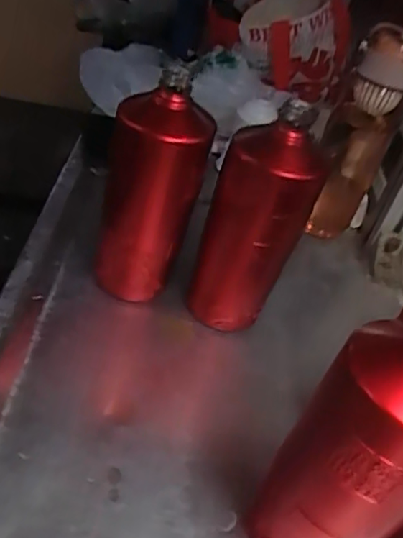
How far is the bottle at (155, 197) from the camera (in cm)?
50.0
